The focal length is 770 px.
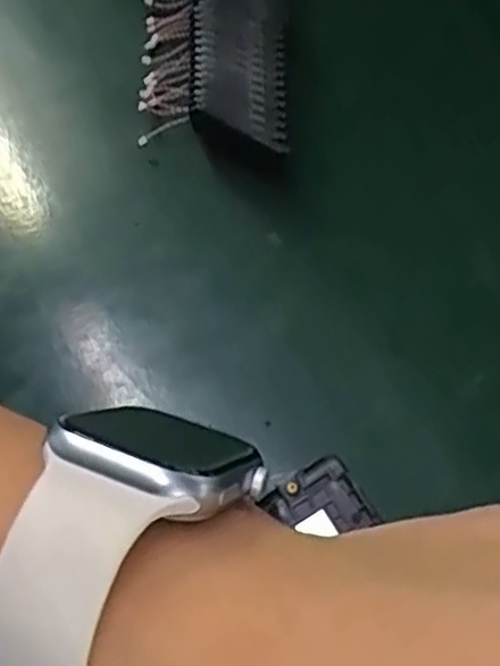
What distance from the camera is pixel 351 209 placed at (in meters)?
0.270

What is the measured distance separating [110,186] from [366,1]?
136mm

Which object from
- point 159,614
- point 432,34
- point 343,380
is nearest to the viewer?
point 159,614

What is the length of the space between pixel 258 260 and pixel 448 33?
0.145m

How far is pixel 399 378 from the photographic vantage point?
251 mm

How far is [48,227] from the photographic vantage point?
27.9 cm

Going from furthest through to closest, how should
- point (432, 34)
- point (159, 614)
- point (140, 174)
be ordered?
point (432, 34) > point (140, 174) > point (159, 614)

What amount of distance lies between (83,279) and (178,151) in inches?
2.42

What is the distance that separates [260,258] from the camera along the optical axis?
0.270 m

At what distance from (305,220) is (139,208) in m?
0.060

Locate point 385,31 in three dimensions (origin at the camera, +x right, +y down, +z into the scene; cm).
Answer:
(5.7, -12.7, 32.0)

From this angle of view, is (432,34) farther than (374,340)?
Yes

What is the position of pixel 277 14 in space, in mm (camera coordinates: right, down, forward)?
(10, -115, 274)

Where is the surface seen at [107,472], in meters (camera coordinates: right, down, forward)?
(-0.027, 0.027, 0.148)

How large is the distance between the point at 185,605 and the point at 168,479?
2.3cm

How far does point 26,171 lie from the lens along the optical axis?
0.932 feet

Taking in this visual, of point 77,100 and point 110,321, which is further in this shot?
point 77,100

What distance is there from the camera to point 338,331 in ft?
0.854

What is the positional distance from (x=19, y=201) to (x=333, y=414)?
5.49 inches

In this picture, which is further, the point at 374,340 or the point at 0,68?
the point at 0,68

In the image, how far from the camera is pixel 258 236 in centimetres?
27.4

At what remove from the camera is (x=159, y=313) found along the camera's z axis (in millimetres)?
259

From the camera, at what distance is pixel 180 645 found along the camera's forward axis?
0.137 m
